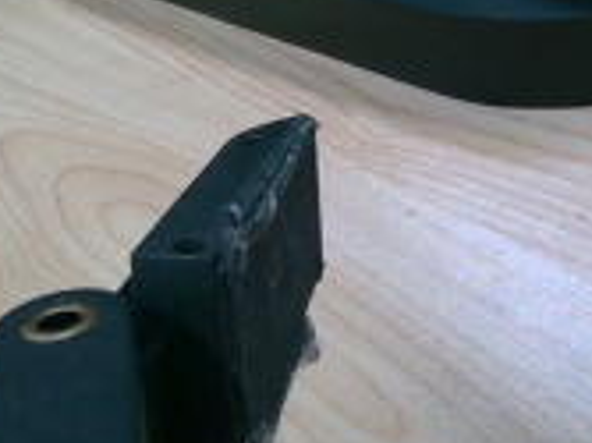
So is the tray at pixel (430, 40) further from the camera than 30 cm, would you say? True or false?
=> false
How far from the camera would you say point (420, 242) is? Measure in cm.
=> 17.6 cm
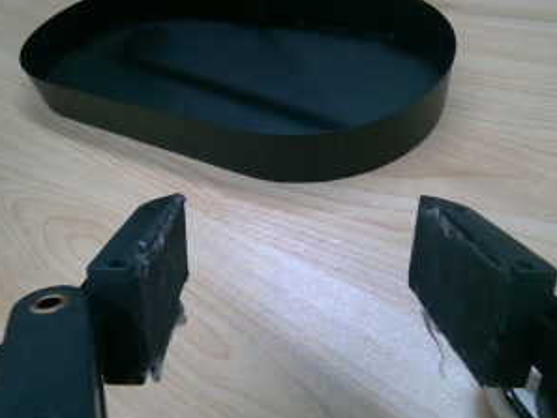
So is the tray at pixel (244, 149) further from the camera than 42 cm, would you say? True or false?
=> false
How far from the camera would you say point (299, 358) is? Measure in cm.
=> 14.2 cm
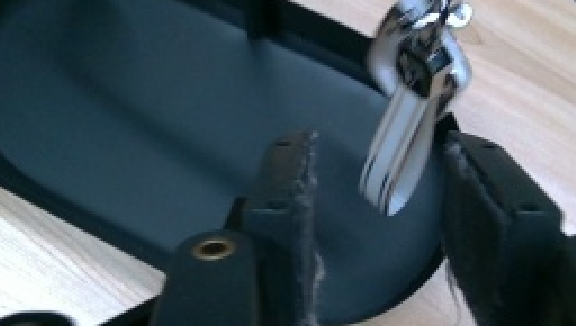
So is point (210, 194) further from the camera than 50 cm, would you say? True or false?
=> false
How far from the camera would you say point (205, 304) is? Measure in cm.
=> 6.4 cm
